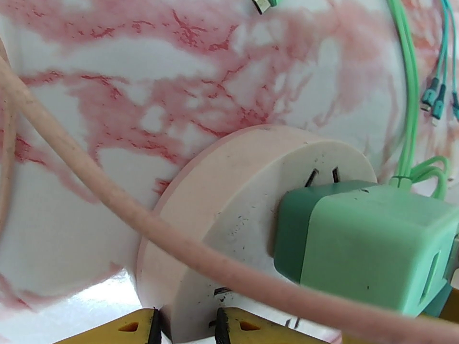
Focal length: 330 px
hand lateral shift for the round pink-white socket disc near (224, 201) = 0.6 in right.
